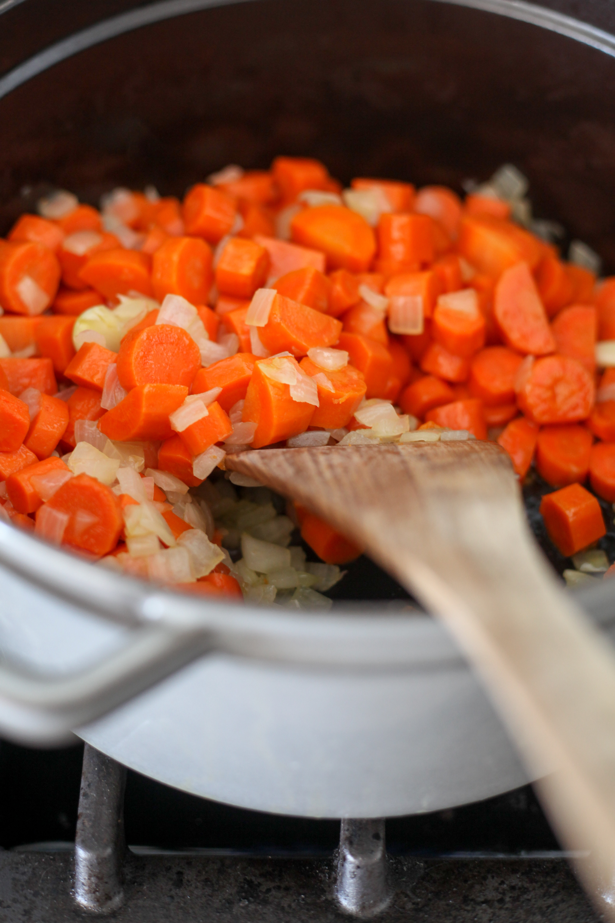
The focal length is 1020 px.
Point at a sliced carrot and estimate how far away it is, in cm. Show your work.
Location: (522, 312)
Opposite edges: (508, 269), (536, 354)
Apparent span = √((536 - 508)² + (354 - 269)²) = 89 px
True span ≈ 2.8 cm
Depth = focal length × true span / apparent span = 1020 × 2.8 / 89 = 32.1 cm
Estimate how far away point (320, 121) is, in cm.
33.8
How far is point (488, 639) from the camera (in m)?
0.192
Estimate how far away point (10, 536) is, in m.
0.200
